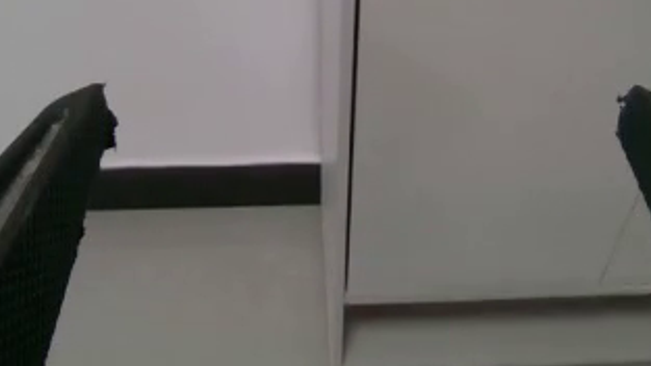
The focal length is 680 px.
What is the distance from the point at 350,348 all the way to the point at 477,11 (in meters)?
0.400

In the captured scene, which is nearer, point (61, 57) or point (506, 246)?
point (506, 246)

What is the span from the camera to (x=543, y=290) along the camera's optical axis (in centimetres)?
62.3

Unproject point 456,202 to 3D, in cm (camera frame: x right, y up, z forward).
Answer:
(10.1, -1.5, 53.0)

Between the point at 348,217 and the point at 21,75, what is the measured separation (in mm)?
410

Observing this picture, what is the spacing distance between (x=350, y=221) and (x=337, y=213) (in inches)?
0.51

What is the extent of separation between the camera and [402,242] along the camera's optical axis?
55.8 centimetres

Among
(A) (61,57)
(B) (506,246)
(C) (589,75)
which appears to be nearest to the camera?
(C) (589,75)

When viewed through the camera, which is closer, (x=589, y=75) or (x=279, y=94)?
(x=589, y=75)

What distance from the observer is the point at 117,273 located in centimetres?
77.6

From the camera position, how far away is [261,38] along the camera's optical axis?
70.2 cm

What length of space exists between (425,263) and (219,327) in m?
0.269

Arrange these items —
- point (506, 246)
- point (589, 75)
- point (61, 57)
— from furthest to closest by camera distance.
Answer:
1. point (61, 57)
2. point (506, 246)
3. point (589, 75)

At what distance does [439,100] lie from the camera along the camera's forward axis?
1.508 feet

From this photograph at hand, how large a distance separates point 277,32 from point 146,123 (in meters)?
0.189

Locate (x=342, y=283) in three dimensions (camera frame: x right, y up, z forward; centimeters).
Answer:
(1.4, -8.6, 58.9)

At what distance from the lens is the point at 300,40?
70.9 centimetres

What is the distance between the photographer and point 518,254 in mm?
582

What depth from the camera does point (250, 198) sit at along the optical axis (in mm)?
840

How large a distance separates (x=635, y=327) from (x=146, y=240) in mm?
551

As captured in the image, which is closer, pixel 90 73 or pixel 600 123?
pixel 600 123

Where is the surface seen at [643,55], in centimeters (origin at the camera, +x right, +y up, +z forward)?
(21.1, 8.5, 44.8)

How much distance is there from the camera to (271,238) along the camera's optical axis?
81.4 centimetres
